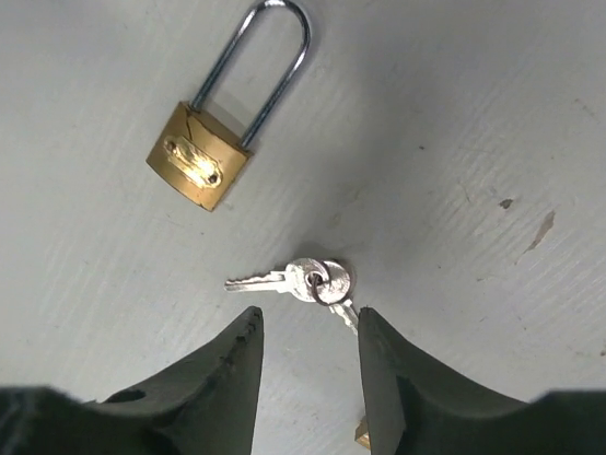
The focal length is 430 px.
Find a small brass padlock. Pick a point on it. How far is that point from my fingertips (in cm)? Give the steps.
Where the fingertips would meet: pixel (311, 316), depth ≈ 14.9 cm
Small brass padlock: pixel (198, 155), depth ≈ 14.5 cm
Ahead = object depth - fingertip depth = 14.5 - 14.9 = -0.4 cm
Right of the fingertips ≈ -3.8 cm
Down from the fingertips ≈ -5.5 cm
Straight-line distance = √(ahead² + right² + down²) = √((-0.4)² + (-3.8)² + (-5.5)²) = 6.7 cm
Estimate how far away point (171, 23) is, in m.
0.141
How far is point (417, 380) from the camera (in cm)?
8.4
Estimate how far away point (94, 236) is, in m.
0.178
